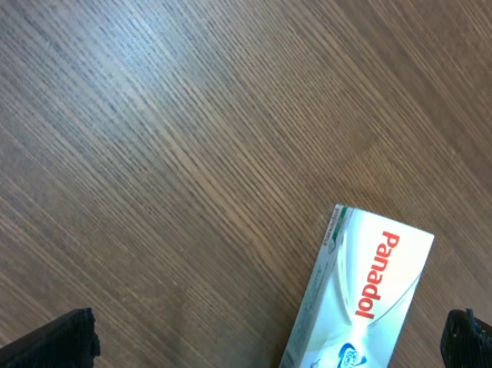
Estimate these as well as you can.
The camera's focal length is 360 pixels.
Right now, the white Panadol box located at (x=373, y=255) is 10.9 cm from the gripper tips.
